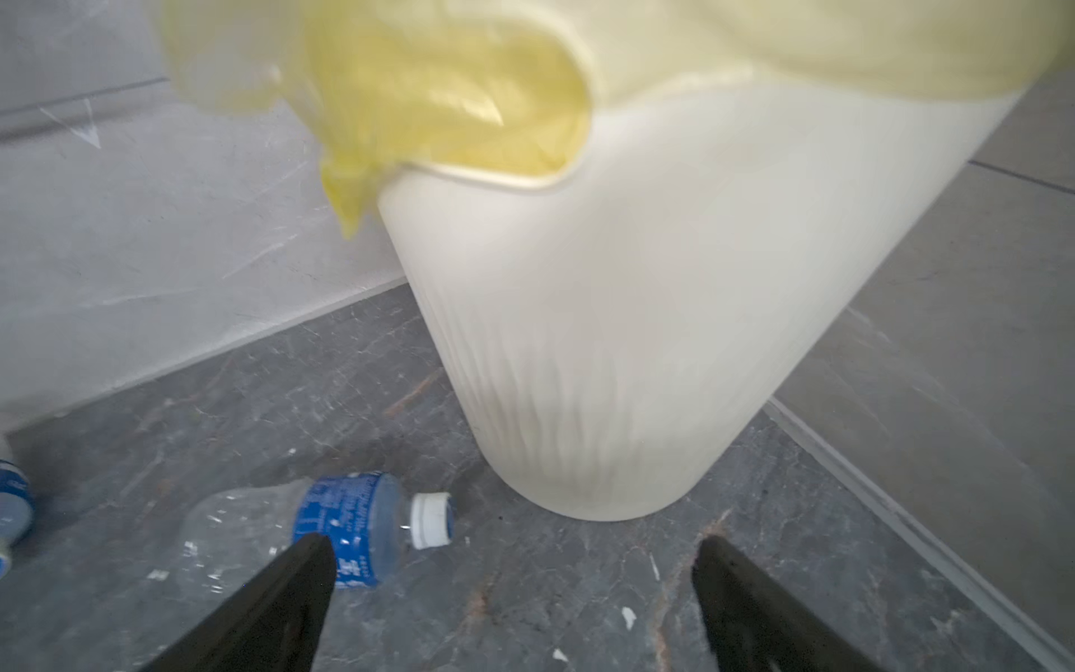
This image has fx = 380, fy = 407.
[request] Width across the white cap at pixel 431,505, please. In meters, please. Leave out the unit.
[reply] 0.025
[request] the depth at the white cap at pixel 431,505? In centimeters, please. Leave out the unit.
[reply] 24.0
